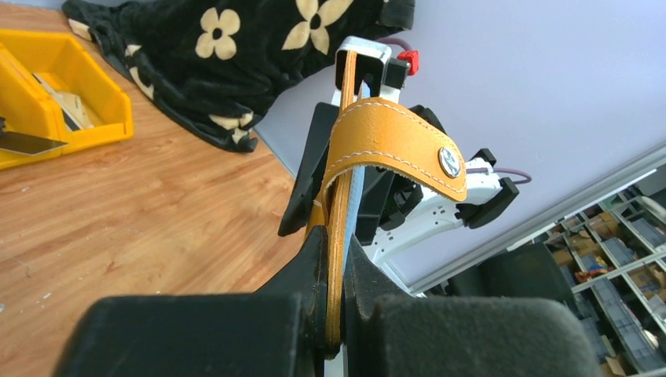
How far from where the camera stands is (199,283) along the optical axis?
0.54 meters

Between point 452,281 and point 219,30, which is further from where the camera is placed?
point 452,281

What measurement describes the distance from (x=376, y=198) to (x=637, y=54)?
0.73m

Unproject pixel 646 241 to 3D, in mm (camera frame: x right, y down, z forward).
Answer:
(4065, 653, 4423)

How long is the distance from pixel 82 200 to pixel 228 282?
0.25 metres

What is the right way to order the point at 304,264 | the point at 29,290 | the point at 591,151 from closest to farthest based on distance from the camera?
1. the point at 304,264
2. the point at 29,290
3. the point at 591,151

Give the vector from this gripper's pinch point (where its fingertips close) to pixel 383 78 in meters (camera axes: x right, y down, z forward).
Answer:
(0.037, -0.109, 0.122)

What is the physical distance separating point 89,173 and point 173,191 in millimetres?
129

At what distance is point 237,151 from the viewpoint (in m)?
0.79

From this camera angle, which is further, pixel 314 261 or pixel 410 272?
pixel 410 272

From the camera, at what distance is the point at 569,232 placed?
522.3cm

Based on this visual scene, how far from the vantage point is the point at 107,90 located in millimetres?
549

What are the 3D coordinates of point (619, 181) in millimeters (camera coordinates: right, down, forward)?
(606, -22, 724)

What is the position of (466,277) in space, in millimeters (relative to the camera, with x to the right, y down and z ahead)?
(934, 629, 2481)

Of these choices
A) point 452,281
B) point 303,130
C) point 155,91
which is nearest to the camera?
point 155,91

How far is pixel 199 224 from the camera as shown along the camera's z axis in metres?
0.61

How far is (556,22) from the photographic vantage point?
0.68m

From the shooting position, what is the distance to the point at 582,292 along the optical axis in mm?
4515

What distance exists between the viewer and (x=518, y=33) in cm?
70.1

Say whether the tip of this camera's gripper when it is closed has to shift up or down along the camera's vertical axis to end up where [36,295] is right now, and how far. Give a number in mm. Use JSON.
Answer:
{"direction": "down", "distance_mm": 101}

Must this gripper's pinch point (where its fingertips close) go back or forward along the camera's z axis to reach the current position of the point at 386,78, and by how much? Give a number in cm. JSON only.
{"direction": "forward", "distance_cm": 12.3}

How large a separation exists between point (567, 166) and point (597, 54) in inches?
9.23

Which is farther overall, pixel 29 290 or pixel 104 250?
pixel 104 250

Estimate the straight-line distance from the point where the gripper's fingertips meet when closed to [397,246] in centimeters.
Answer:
49.7

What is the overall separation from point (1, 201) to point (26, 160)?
0.191ft

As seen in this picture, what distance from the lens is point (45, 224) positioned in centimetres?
43.4

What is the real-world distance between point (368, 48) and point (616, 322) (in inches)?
204.61
